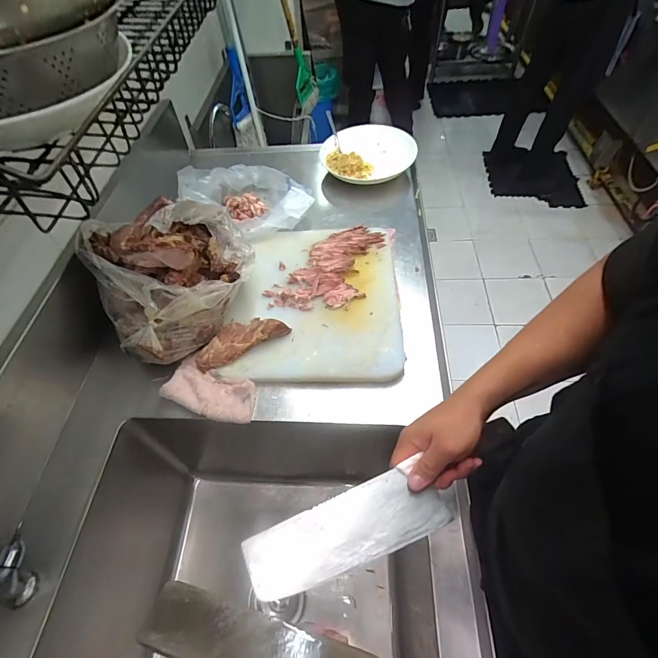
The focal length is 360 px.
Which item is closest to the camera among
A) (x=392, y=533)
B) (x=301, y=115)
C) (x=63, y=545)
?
(x=392, y=533)

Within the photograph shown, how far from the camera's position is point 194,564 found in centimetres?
78.1

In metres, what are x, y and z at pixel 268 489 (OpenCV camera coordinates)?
(-0.153, 0.400, 0.861)

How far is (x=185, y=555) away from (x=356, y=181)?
1015 mm

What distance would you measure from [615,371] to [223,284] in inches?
20.85

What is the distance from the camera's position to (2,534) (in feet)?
1.665

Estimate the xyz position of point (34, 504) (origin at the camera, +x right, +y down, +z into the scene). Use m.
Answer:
(-0.446, 0.267, 0.509)

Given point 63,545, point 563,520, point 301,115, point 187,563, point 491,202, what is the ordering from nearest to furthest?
point 563,520 < point 63,545 < point 187,563 < point 301,115 < point 491,202

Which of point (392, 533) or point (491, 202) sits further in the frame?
point (491, 202)

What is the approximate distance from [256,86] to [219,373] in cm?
139.1

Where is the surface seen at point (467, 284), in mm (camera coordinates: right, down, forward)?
(696, -217, 1866)

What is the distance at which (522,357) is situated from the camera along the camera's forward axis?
397 millimetres

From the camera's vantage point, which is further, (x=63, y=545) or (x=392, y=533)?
(x=63, y=545)

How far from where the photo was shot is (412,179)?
0.982 metres

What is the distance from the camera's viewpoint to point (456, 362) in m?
1.798

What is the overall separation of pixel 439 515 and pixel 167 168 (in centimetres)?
108.3

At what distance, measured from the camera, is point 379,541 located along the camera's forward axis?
34.3 cm

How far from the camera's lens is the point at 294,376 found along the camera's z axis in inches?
25.19

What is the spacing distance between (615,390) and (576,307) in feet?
0.634

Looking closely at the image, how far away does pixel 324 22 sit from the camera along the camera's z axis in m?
2.265

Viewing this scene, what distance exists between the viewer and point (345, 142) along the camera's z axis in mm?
1048

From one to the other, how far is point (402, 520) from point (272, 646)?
16.0 cm

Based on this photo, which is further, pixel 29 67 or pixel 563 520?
pixel 29 67
